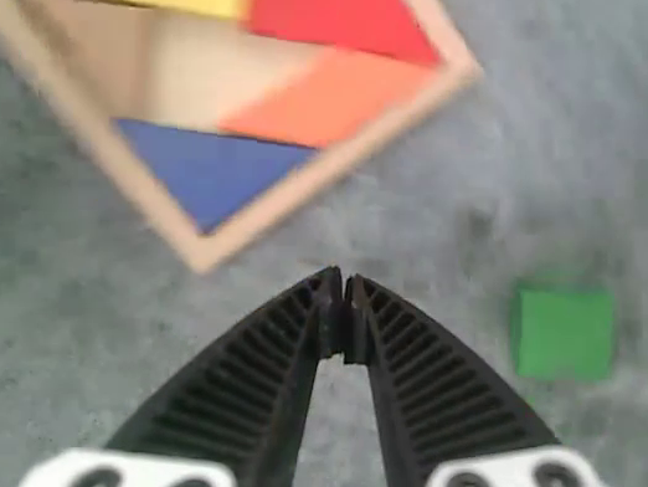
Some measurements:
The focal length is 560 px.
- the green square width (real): 4.0 centimeters.
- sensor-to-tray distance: 19.8 centimeters.
